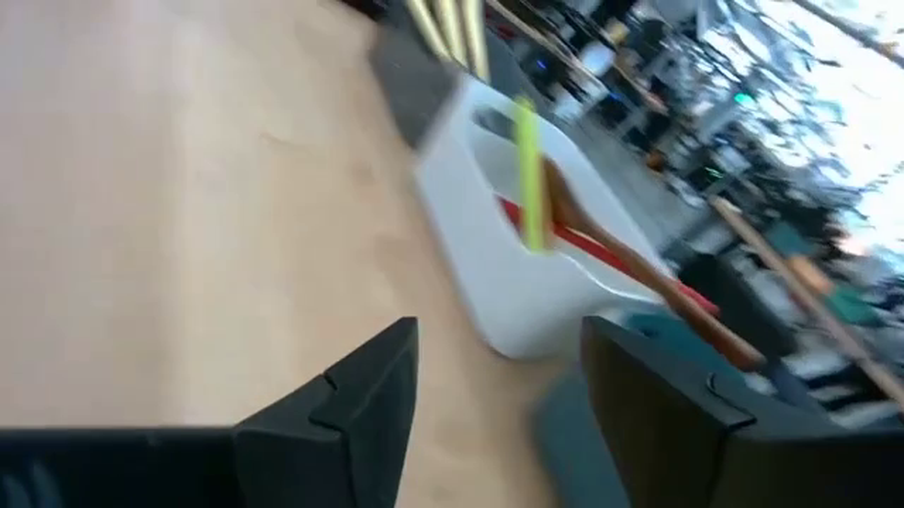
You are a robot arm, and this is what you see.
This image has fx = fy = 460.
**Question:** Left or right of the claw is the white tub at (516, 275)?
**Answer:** Right.

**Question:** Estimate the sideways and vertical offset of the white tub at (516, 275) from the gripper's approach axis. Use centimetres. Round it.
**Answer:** Right 2 cm, down 5 cm.

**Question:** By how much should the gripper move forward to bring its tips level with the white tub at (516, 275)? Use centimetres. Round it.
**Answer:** 15 cm.

